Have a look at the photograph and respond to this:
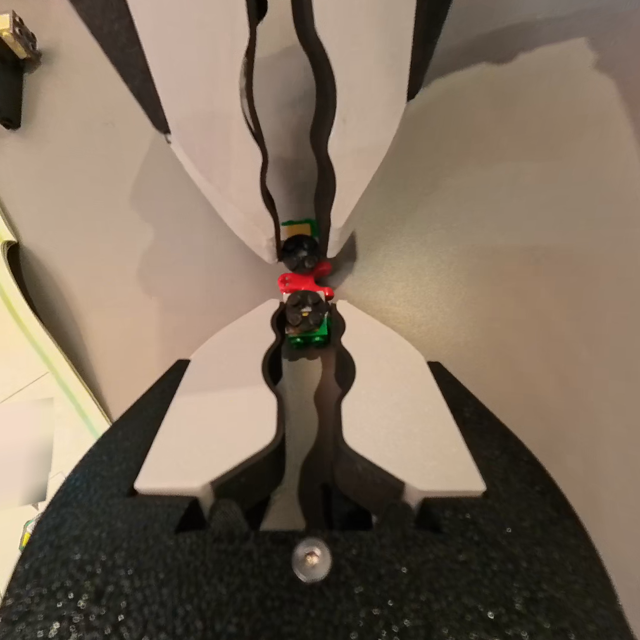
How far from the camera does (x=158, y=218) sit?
0.164 meters

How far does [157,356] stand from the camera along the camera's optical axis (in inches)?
5.62

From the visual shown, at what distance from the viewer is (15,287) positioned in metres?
0.135

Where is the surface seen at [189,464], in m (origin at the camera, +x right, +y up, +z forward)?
(-0.026, -0.029, 0.065)

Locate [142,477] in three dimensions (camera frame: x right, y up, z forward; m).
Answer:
(-0.035, -0.031, 0.062)

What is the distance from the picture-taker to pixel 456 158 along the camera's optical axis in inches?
6.73

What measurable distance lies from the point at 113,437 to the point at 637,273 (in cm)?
20.4

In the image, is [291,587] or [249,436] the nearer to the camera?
[291,587]

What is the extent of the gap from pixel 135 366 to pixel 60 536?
0.097 metres

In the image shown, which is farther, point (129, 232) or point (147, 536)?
point (129, 232)

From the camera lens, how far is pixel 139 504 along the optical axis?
0.191 ft

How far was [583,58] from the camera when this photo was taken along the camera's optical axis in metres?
0.188

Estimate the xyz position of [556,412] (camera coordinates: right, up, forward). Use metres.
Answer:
(0.092, -0.037, 0.133)

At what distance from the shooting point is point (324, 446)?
131 mm

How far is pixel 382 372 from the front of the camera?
91 millimetres

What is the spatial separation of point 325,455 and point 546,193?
0.158 m

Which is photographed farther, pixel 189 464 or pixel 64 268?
pixel 64 268

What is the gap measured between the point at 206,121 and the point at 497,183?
0.457 ft

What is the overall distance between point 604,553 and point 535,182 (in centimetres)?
15.5

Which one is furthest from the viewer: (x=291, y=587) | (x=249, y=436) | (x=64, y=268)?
(x=64, y=268)

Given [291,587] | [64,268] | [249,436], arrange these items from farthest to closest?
[64,268] > [249,436] > [291,587]

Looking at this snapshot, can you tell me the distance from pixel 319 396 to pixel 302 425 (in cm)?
1.4

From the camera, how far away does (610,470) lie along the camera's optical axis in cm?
12.7
